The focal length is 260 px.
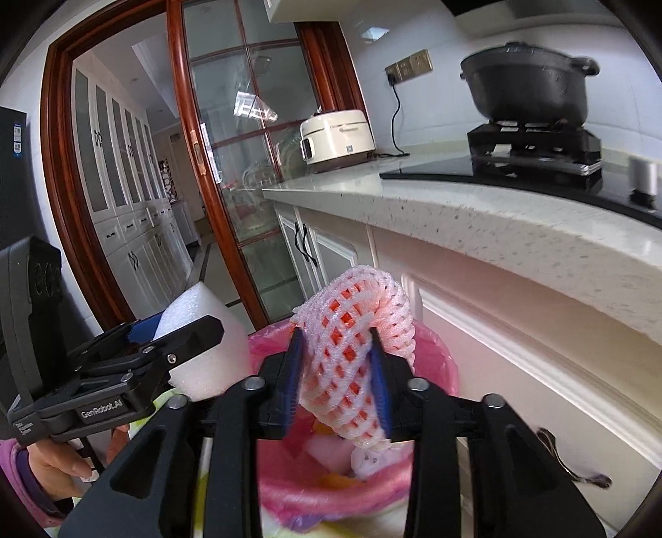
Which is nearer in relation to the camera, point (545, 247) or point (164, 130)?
point (545, 247)

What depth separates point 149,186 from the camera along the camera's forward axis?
220.4cm

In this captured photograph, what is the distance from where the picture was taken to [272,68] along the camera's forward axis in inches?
37.61

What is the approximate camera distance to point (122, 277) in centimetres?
117.6

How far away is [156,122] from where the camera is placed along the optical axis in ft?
9.451

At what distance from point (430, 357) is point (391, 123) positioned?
106.6cm

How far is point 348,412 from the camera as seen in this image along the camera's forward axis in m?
0.106

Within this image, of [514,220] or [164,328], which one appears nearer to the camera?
[514,220]

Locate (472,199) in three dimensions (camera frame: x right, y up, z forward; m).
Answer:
(0.108, 0.057, 0.170)

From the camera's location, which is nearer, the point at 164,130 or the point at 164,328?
the point at 164,328

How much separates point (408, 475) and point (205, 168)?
3.975 feet

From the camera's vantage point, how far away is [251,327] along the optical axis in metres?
1.581

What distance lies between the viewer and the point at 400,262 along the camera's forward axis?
323mm

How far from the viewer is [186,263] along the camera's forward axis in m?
2.972

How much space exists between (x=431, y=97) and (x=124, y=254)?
190.7 centimetres

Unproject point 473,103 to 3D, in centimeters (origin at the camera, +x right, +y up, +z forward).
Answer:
(44.3, 53.6, 58.3)

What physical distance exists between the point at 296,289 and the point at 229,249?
1.452 ft
